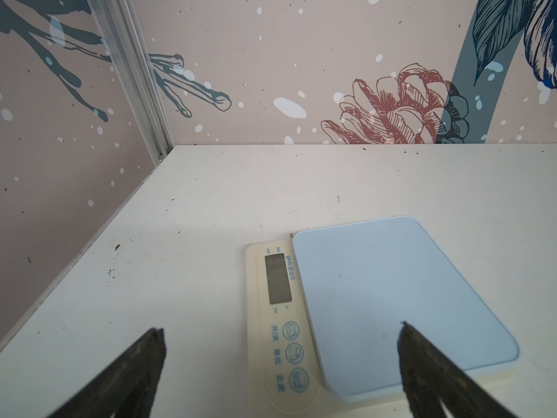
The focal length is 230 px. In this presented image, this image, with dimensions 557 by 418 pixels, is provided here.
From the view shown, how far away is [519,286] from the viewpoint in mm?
215

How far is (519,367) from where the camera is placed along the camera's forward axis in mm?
170

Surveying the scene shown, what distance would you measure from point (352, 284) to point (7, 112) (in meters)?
0.384

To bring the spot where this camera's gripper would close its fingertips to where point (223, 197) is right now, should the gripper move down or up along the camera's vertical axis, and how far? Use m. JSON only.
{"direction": "up", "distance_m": 0.064}

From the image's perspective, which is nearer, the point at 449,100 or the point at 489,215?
the point at 489,215

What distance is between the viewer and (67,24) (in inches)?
11.95

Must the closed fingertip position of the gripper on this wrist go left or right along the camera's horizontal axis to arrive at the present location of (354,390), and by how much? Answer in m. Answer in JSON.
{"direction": "right", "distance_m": 0.045}

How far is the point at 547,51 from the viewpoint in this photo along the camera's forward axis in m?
0.373

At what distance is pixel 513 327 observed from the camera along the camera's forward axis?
190 millimetres

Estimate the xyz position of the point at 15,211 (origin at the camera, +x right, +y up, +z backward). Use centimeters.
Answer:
(-28.9, -0.3, -25.4)

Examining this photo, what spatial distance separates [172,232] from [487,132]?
22.32 inches

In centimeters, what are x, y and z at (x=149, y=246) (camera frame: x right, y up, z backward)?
(-14.8, -4.0, -26.8)

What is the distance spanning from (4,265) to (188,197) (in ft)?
0.646

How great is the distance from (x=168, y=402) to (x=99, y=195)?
0.315 meters

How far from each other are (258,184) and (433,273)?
0.235 m

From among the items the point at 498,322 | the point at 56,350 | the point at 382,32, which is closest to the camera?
the point at 498,322

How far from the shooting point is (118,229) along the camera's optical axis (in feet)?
0.955

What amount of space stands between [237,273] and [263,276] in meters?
0.038

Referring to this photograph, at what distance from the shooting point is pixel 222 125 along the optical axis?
1.544ft

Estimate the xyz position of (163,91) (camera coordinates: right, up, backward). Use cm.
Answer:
(-22.0, 21.0, -43.9)

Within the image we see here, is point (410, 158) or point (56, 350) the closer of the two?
point (56, 350)

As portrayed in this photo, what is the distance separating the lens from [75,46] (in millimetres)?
315

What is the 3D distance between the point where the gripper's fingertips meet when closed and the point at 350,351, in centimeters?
8.3

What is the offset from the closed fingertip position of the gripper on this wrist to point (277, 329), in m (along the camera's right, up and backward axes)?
(0.000, -0.036, -0.081)

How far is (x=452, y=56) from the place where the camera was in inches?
15.17

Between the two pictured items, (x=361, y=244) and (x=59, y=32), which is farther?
(x=59, y=32)

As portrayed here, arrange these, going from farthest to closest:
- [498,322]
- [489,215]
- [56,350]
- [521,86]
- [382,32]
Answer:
[521,86], [382,32], [489,215], [56,350], [498,322]
